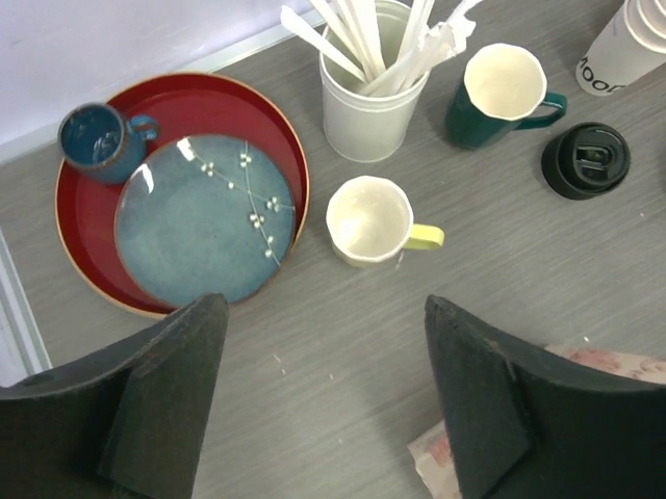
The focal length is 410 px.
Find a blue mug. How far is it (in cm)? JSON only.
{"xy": [102, 142], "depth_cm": 48.2}
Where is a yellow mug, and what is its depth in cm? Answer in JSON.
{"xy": [370, 224], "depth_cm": 39.5}
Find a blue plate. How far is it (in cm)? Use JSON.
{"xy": [206, 215], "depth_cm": 48.9}
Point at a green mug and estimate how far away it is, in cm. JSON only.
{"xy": [501, 90], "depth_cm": 44.6}
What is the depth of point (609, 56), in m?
0.47
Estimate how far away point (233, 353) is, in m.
0.48
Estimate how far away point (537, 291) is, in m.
0.49
